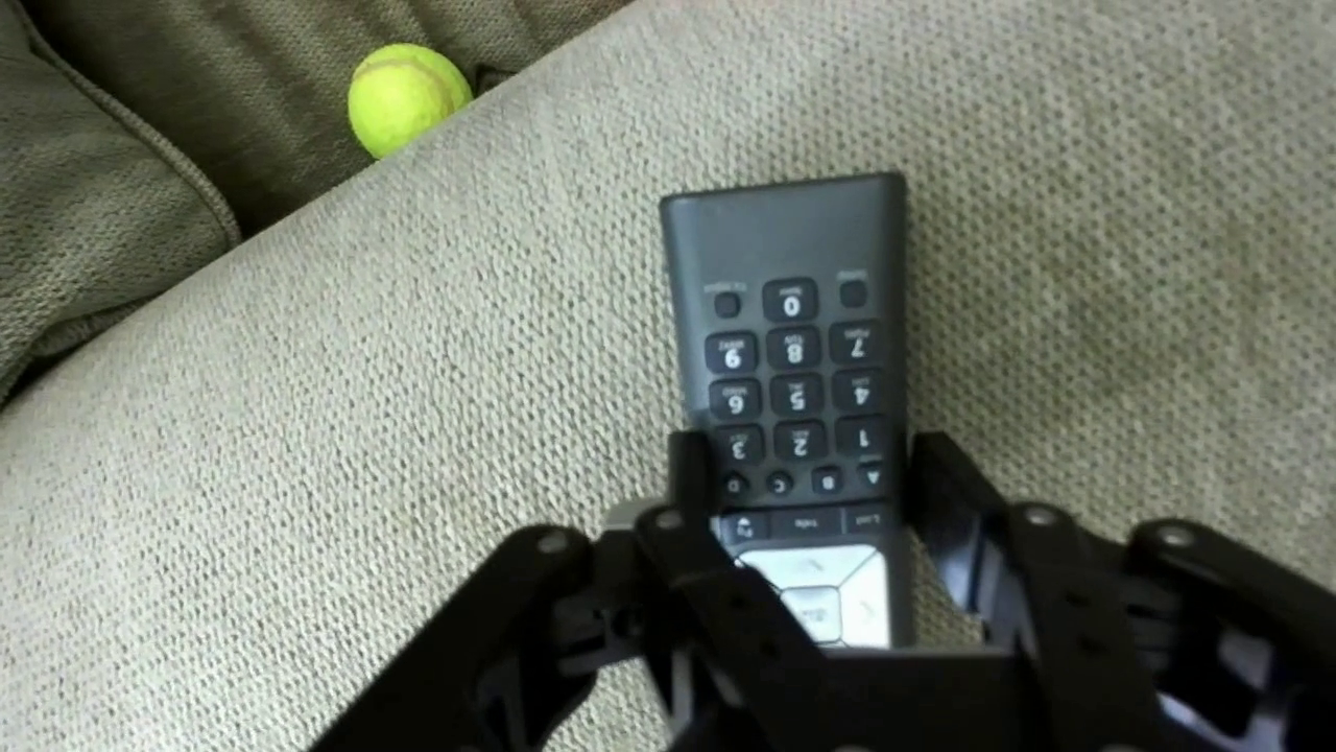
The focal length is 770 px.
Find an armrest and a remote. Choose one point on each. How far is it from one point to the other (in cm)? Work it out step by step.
Armrest: pixel (438, 366), depth ≈ 19.9 cm
Remote: pixel (792, 346), depth ≈ 15.3 cm
Offset across the image ≈ 8.5 cm
Depth offset = 19.9 - 15.3 = 4.6 cm
Distance = √(offset across the image² + depth offset²) = √(8.5² + 4.6²) = 9.7 cm
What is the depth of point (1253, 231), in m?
0.16
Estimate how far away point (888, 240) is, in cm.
14.8
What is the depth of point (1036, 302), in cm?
16.9
